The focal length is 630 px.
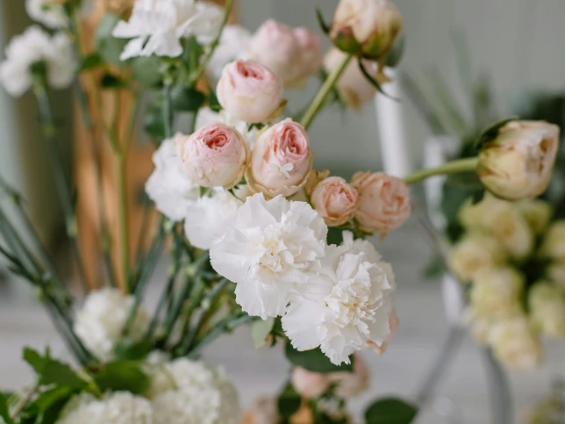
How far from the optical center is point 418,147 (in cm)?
165

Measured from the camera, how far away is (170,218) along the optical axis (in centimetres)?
39

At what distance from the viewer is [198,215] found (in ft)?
1.14

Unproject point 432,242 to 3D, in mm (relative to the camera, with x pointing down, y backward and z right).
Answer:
(40, -834, 195)

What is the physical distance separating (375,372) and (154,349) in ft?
2.60

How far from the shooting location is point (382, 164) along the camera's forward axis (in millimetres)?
1596

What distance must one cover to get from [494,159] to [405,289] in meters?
1.16

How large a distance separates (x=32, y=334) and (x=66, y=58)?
88cm

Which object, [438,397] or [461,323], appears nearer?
[461,323]

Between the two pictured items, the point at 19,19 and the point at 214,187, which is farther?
the point at 19,19

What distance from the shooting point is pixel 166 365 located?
18.2 inches

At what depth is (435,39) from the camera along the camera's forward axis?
152 centimetres

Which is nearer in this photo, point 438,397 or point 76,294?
point 438,397

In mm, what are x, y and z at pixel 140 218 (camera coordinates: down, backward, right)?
(14, -1401, -315)

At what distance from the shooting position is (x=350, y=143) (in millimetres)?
1647

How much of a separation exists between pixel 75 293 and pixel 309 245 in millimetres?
1247

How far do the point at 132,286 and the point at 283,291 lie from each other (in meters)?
0.27

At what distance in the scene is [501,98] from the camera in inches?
63.1

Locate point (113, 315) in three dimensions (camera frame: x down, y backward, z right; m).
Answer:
(0.08, -0.51, -0.14)

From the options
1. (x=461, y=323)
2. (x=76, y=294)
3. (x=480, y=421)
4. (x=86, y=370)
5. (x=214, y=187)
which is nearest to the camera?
(x=214, y=187)

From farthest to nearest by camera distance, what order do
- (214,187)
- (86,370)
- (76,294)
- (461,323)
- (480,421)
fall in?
1. (76,294)
2. (480,421)
3. (461,323)
4. (86,370)
5. (214,187)

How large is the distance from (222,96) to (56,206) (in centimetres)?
125

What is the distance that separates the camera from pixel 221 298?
0.46 meters
